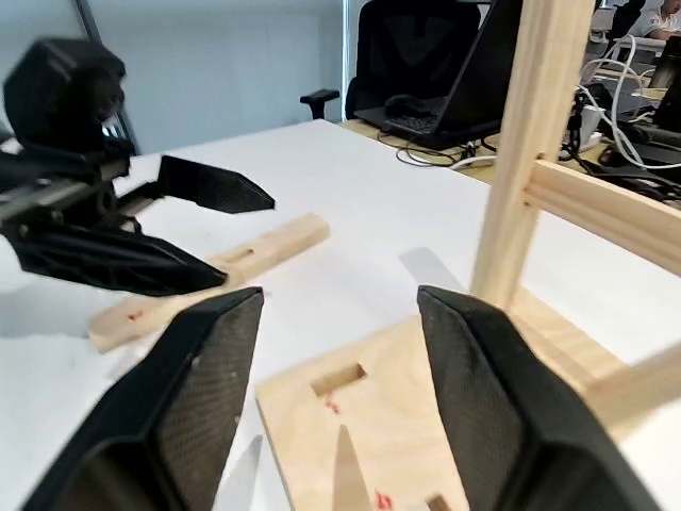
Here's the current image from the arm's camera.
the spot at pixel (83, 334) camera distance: 26.3 cm.
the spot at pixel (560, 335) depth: 25.0 cm.
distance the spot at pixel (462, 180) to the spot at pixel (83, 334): 50.8 cm.
